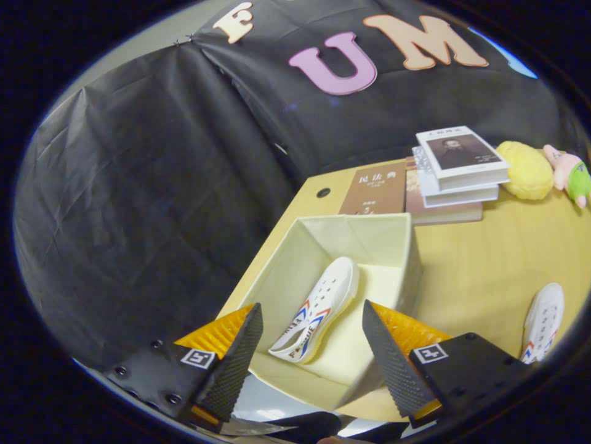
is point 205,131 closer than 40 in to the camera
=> yes
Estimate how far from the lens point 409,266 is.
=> about 7.5 in
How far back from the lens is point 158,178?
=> about 24.8 in
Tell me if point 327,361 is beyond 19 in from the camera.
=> no
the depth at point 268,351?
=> about 11.1 in
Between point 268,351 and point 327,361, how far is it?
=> about 4.1 in
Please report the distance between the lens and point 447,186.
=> about 12.1 in
